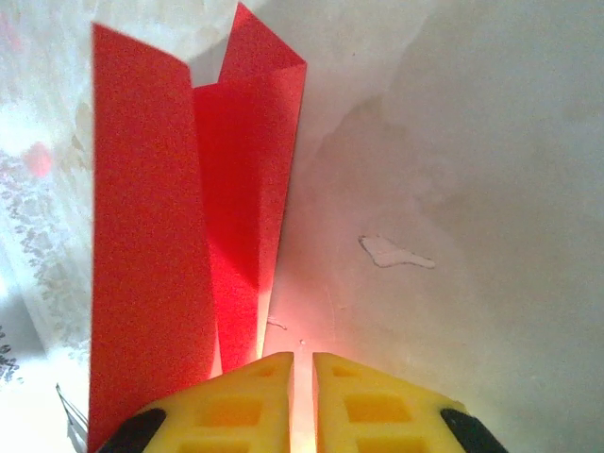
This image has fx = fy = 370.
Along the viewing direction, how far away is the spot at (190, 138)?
Somewhere near 7.8 cm.
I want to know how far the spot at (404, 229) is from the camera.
It's roughly 7.3 cm from the lens.
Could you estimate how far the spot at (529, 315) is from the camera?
Roughly 6.1 cm from the viewpoint.
